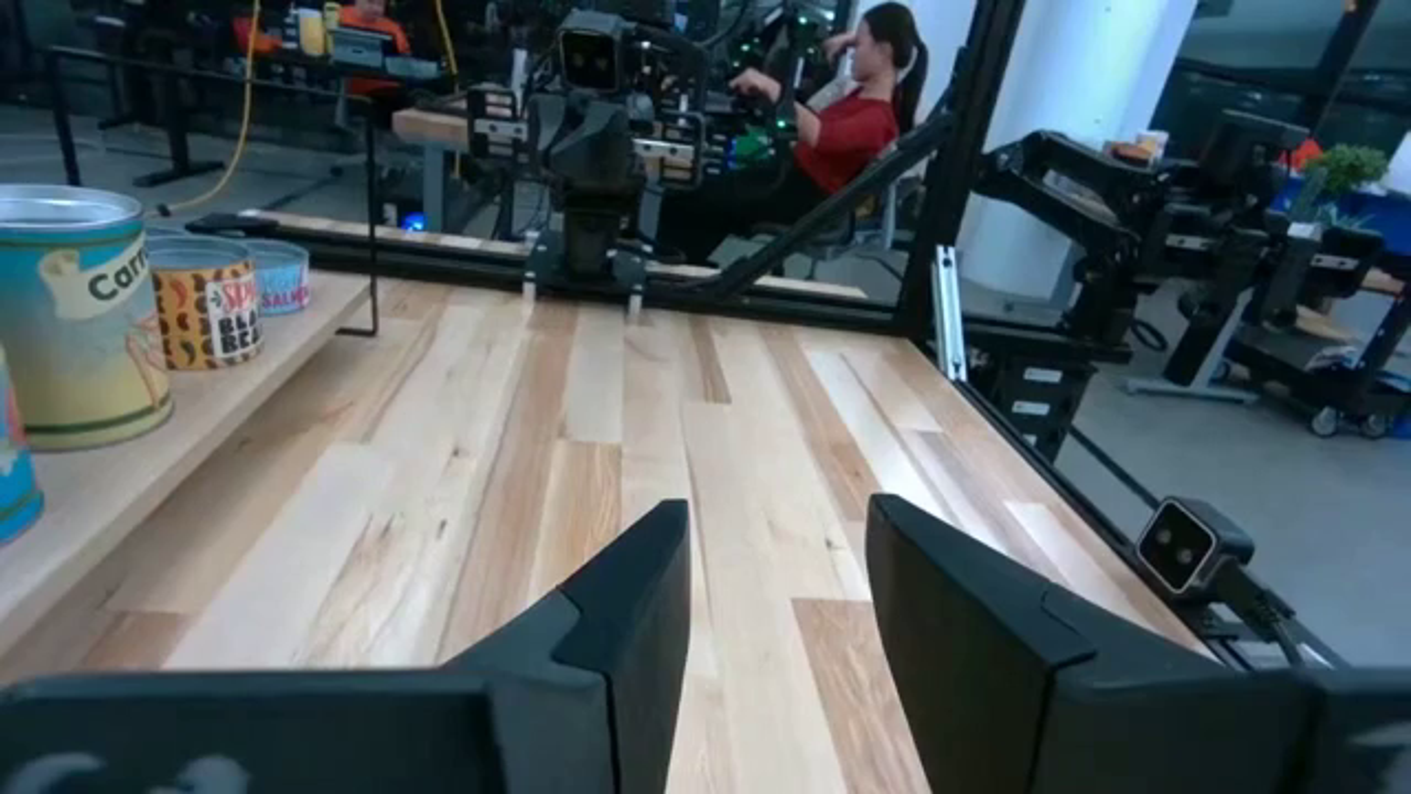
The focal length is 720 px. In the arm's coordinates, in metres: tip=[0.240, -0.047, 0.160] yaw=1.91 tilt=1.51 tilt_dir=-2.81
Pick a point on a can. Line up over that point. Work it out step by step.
Can: pixel (80, 338)
Spot straight below the gripper: below the image
Offset right in the image ≈ -0.267 m
Offset up in the image ≈ 0.187 m
Image right, in the arm's axes = (cos(yaw), sin(yaw)) = (cos(1.91), sin(1.91)) = (-0.333, 0.943)
Image up, in the arm's axes = (-sin(yaw), cos(yaw)) = (-0.943, -0.333)
Move = offset right * image right + offset up * image up = -0.267 * (-0.333, 0.943) + 0.187 * (-0.943, -0.333) = (-0.087, -0.314) m
Target = tip + move = (0.240, -0.047) + (-0.087, -0.314) = (0.153, -0.361) m
Length of the move = sqrt((-0.087)^2 + (-0.314)^2) = 0.326 m
Already lined up (within 0.02 m)? 0.326 >= 0.02, so no
